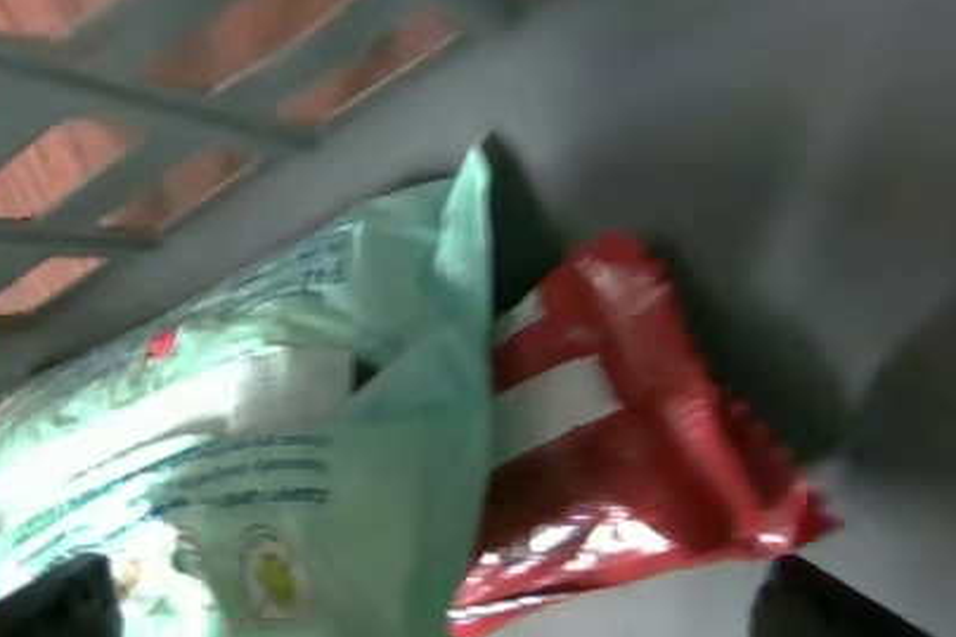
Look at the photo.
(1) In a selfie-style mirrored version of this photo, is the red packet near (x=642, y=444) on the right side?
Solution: No
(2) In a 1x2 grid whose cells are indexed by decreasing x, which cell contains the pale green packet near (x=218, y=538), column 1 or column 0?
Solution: Column 1
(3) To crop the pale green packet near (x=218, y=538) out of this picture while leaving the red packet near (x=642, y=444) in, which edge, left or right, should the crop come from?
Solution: Left
